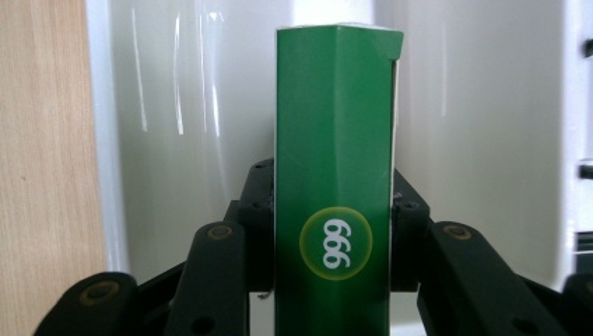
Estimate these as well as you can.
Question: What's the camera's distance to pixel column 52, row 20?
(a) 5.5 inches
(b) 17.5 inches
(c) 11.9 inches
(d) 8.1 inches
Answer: (d)

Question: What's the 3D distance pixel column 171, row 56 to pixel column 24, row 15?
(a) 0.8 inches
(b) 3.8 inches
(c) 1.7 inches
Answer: (b)

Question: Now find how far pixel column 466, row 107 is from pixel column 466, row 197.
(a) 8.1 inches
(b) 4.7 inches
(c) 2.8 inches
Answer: (c)

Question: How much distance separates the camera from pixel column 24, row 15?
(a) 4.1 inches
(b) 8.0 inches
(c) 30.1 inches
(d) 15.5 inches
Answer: (b)

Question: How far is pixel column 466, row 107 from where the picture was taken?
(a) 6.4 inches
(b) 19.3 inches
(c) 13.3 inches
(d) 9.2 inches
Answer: (d)

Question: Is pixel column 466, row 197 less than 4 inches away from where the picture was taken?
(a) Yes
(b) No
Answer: (b)

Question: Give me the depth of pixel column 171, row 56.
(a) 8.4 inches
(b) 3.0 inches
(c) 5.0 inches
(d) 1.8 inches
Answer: (a)

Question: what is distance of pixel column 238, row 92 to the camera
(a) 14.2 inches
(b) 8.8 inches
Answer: (b)

